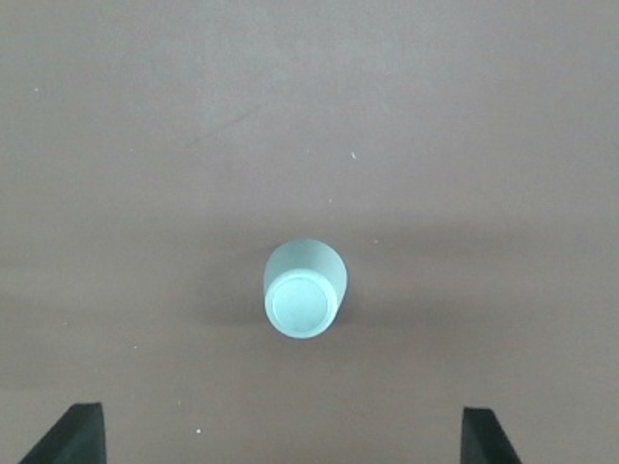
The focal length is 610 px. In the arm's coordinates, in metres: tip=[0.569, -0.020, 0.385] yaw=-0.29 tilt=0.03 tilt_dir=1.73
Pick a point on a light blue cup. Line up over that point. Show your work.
Light blue cup: pixel (306, 273)
Where the gripper would land: (319, 229)
Error right in the picture ≈ -0.008 m
Error up in the picture ≈ -0.021 m
Picture right, in the arm's axes = (cos(yaw), sin(yaw)) = (cos(-0.29), sin(-0.29)) = (0.958, -0.286)
Picture up, in the arm's axes = (-sin(yaw), cos(yaw)) = (0.286, 0.958)
Move = error right · picture right + error up · picture up = -0.008 · (0.958, -0.286) + (-0.021) · (0.286, 0.958) = (-0.014, -0.018) m
New position = tip + move = (0.569, -0.020) + (-0.014, -0.018) = (0.555, -0.038) m
Distance to move = √((-0.014)² + (-0.018)²) = 0.023 m
Lined up before the move (within 0.02 m)? 0.023 ≥ 0.02, so no
